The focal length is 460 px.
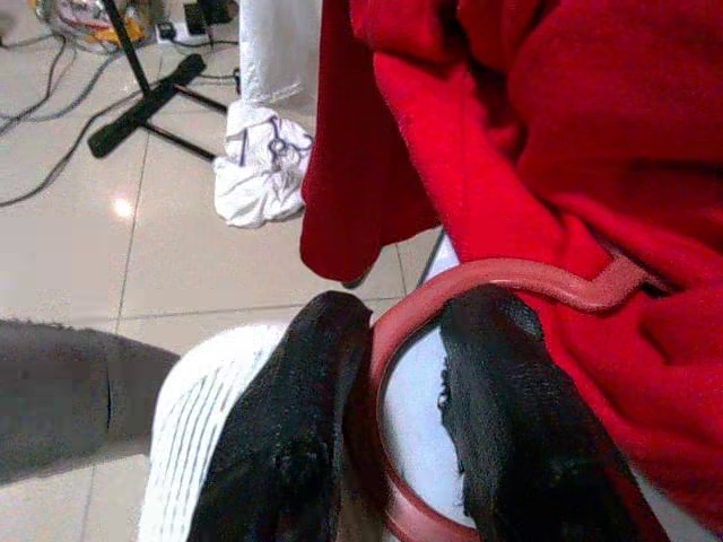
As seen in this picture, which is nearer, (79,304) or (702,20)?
(702,20)

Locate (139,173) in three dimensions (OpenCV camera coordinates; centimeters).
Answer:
(-51.2, -20.9, 103.5)

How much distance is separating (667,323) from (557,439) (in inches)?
1.70

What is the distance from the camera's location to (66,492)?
2.359 feet

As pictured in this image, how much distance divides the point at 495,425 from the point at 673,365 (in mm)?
40

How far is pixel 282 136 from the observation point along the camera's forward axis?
1.065 meters

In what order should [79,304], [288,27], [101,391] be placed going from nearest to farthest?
[101,391] < [288,27] < [79,304]

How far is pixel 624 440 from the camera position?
0.081 meters

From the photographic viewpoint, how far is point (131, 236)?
0.951 meters

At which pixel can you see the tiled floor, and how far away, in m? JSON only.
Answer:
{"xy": [171, 260], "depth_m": 0.936}

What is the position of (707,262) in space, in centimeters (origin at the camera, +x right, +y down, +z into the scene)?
(6.9, 0.0, 8.9)

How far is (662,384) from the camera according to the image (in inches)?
3.07

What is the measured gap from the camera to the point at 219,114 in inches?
45.18

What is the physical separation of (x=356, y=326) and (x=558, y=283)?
0.152 feet

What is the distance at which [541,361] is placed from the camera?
6.9 cm

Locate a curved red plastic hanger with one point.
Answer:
(499, 279)

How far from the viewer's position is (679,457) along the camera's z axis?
75mm

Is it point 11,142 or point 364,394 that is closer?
point 364,394
